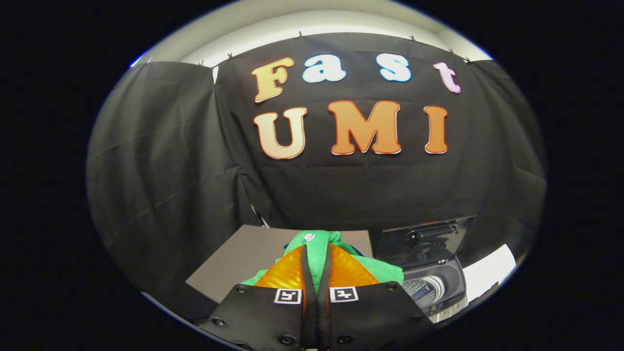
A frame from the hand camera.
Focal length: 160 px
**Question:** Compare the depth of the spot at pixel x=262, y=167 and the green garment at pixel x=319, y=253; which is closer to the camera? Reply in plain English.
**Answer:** Looking at the spot at pixel x=262, y=167 and the green garment at pixel x=319, y=253, what sits nearer the lens is the green garment at pixel x=319, y=253.

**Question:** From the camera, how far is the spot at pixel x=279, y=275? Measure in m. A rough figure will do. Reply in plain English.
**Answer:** In this image, the depth of the spot at pixel x=279, y=275 is roughly 0.08 m.

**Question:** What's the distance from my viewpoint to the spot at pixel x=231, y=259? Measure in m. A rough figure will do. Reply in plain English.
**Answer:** The camera sees the spot at pixel x=231, y=259 at a depth of 0.32 m.

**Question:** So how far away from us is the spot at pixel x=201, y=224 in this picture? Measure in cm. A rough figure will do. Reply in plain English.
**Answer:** The camera is separated from the spot at pixel x=201, y=224 by 76 cm.

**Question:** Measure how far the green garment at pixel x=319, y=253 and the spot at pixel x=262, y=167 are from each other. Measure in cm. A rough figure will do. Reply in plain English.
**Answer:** Measured point to point, the green garment at pixel x=319, y=253 and the spot at pixel x=262, y=167 are 99 cm apart.

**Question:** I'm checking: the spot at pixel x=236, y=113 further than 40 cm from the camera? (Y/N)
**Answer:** Y

